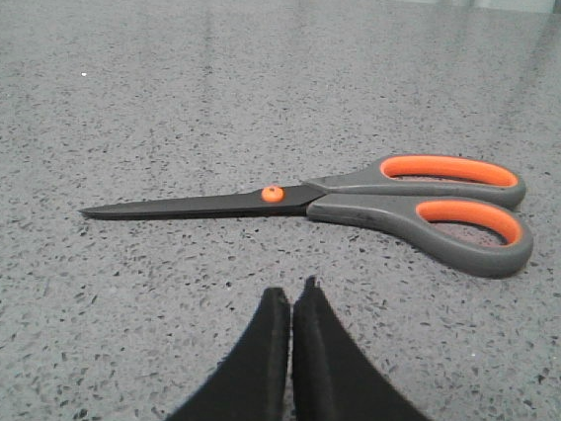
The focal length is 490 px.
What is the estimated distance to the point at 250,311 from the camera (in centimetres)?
17.4

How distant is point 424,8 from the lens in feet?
1.733

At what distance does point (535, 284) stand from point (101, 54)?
313 millimetres

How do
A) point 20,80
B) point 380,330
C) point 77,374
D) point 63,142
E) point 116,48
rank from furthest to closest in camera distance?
1. point 116,48
2. point 20,80
3. point 63,142
4. point 380,330
5. point 77,374

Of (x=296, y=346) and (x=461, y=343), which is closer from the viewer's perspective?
(x=296, y=346)

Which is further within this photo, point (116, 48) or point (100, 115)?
point (116, 48)

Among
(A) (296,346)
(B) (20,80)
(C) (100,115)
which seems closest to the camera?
(A) (296,346)

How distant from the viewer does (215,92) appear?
1.036 ft

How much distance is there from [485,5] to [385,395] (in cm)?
58.3

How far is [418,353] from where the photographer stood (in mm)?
165

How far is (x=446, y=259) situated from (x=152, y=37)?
30.2 cm

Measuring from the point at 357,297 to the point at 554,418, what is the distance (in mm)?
71

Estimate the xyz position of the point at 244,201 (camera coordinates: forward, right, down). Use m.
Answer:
(0.217, -0.016, -0.004)

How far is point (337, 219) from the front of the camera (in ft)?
0.708

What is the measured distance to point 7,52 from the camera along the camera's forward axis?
0.344 m

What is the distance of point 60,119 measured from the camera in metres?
0.273

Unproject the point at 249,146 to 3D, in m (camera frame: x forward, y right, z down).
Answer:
(0.265, -0.017, -0.035)

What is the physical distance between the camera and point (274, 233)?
0.209 meters

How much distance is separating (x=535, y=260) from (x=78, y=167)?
21.2 centimetres

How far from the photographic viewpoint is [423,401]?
0.151 metres

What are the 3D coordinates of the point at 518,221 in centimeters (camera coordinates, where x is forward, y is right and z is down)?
(20.8, 10.2, 0.5)

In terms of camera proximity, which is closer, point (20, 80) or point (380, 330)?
point (380, 330)

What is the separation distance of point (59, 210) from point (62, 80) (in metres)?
0.138
